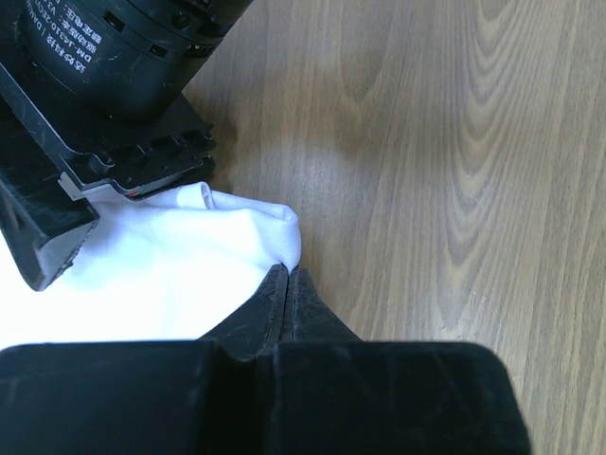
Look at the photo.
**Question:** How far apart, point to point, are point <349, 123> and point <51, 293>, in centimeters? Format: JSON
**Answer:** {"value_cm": 19.8}

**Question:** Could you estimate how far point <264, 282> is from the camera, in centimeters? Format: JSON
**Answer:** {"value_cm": 12.1}

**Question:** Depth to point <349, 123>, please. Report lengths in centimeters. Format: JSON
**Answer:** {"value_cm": 21.1}

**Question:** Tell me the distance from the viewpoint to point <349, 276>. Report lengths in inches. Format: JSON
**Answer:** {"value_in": 8.3}

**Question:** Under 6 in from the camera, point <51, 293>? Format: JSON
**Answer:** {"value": false}

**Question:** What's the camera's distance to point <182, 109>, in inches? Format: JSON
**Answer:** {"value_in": 6.8}

